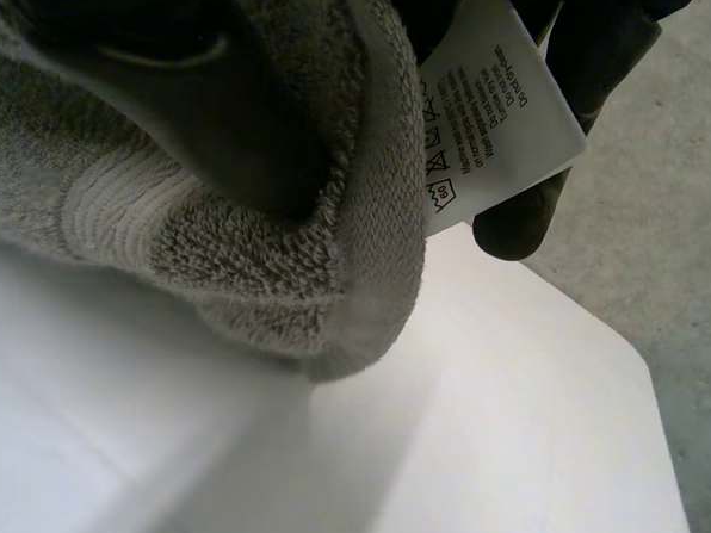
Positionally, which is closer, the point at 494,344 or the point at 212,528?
the point at 212,528

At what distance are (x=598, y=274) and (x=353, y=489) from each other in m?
0.492

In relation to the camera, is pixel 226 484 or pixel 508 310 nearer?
pixel 226 484

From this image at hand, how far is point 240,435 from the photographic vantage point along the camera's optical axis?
237mm

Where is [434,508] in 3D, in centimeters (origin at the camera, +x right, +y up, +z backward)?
(4.5, -13.6, -26.4)

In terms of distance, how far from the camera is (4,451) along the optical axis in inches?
7.18

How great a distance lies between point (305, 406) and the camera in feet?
0.893

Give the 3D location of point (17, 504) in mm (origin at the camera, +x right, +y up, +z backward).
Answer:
(-123, -87, -173)

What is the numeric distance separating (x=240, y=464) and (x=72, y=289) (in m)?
0.132

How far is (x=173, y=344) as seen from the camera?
0.850ft

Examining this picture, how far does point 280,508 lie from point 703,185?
0.571m

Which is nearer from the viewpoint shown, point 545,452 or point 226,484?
point 226,484

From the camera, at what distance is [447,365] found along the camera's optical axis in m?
0.371

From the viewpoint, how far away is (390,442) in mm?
283

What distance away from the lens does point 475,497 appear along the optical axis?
0.284 meters

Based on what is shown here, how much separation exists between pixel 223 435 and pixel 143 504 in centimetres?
4.7

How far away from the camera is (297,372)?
0.288m

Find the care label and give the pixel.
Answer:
[490,121]
